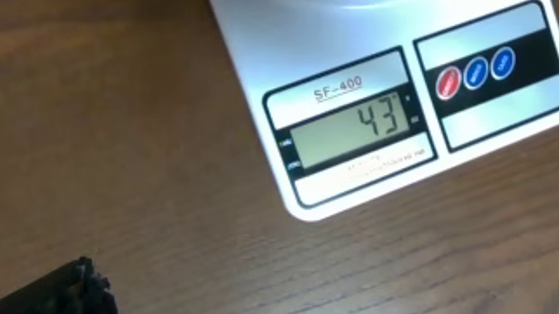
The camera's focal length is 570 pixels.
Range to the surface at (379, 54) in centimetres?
24.9 cm
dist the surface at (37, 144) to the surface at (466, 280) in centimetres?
21.0 cm
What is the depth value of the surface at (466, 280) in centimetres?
27.3 cm
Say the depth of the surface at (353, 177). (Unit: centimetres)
25.5 cm
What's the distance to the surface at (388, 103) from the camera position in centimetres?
25.3 cm
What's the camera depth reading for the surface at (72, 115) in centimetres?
26.8 cm
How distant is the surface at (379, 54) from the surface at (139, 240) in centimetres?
13.7 cm
